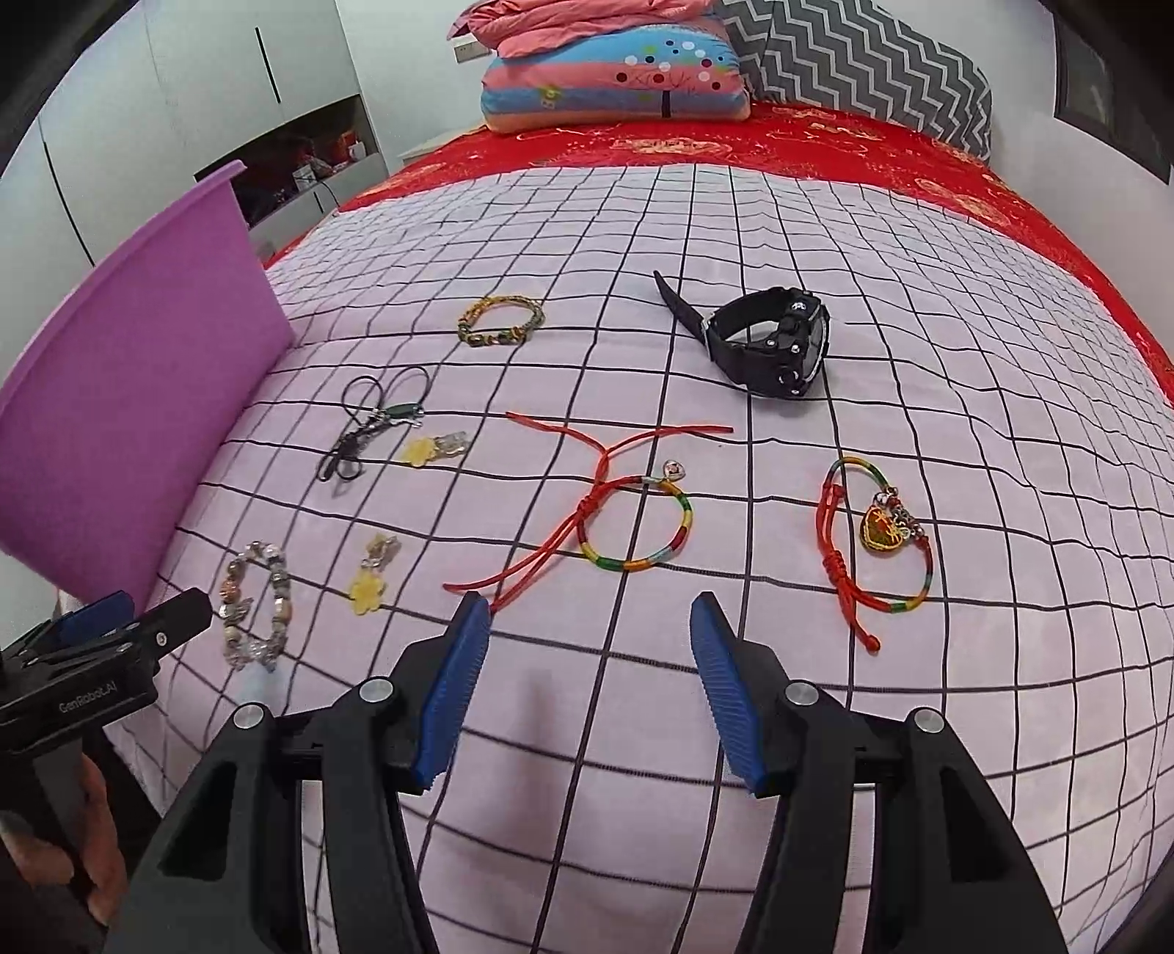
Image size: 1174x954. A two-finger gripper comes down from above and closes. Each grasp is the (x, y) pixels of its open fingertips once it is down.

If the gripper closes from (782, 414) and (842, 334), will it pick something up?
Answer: No

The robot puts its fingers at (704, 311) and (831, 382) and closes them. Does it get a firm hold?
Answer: Yes

